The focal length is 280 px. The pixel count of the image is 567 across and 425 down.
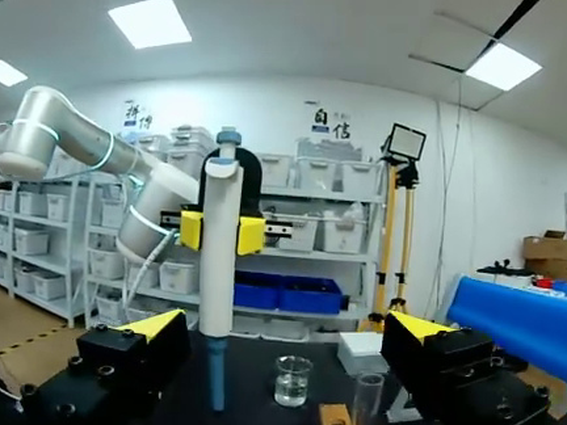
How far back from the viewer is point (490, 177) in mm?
2453

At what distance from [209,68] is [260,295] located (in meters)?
2.224

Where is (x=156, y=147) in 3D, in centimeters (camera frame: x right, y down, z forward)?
(-100.1, -51.6, 199.0)

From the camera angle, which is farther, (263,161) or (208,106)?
(208,106)

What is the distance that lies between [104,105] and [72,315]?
230.9cm

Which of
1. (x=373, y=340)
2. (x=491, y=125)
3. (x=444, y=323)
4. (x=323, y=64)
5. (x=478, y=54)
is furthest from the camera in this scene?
(x=491, y=125)

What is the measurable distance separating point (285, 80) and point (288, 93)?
160 mm

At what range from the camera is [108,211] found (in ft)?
6.535

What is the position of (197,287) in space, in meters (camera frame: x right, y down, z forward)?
(-0.670, 0.583, 2.028)

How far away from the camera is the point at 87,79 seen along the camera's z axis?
96.10 inches

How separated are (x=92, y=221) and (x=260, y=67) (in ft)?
7.190

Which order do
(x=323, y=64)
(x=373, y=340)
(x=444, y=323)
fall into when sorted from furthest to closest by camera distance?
(x=323, y=64) → (x=373, y=340) → (x=444, y=323)

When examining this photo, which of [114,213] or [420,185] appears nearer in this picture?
[114,213]

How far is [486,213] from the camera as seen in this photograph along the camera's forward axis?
2.421 meters

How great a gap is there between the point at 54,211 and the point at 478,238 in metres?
4.217

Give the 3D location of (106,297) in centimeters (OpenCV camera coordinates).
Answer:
(-167.7, 79.3, 215.3)

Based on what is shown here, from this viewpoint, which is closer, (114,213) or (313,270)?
(114,213)

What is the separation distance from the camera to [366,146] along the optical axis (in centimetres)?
247.3

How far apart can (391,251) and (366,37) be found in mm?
1848

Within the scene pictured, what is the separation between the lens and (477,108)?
97.24 inches

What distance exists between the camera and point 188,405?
0.370 m

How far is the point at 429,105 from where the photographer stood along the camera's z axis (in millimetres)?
2515

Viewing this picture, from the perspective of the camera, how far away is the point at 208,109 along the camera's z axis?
2535mm
